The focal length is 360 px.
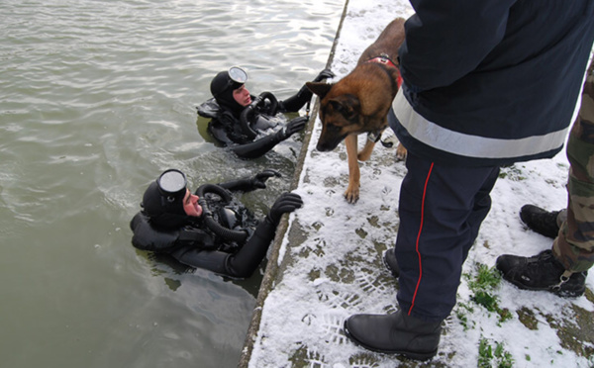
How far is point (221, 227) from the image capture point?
3400mm

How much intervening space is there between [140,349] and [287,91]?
193 inches

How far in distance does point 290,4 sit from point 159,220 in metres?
8.48

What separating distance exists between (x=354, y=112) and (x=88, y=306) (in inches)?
114

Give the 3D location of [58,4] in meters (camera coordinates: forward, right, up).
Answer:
(8.73, -5.75, 4.34)

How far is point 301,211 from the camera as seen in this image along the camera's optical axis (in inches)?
116

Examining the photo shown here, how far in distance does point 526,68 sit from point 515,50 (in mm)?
87

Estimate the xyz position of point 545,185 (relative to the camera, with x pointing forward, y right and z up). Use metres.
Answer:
(3.43, 2.36, -0.01)

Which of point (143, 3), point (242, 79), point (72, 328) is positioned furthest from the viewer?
point (143, 3)

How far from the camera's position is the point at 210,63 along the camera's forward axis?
7.09m

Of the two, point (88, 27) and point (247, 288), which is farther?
point (88, 27)

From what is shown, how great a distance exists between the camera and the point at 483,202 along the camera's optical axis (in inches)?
78.5

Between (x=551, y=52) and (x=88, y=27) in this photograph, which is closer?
(x=551, y=52)

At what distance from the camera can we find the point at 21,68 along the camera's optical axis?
6.39m

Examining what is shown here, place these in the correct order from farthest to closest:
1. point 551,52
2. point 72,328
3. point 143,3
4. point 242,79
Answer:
1. point 143,3
2. point 242,79
3. point 72,328
4. point 551,52

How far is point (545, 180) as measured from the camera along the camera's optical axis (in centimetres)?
349

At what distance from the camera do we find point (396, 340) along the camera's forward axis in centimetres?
203

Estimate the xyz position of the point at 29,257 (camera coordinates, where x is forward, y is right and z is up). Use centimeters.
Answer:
(359, -266, -73)

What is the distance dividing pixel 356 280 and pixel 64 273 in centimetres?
283

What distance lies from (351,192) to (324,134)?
0.60 metres

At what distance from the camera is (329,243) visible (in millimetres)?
2715

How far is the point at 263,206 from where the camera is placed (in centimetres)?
449

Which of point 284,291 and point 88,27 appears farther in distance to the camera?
point 88,27
